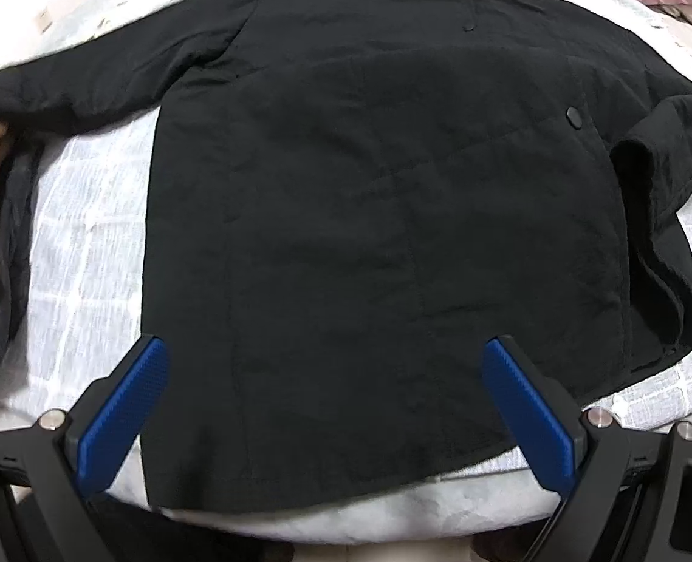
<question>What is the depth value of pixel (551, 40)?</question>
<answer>13.1 inches</answer>
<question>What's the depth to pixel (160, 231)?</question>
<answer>9.4 inches</answer>
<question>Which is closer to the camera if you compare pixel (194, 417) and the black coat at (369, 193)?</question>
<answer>Pixel (194, 417)</answer>
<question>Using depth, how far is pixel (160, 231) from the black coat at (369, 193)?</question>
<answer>5.8 inches</answer>
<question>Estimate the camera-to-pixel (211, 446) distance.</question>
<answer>6.9 inches</answer>
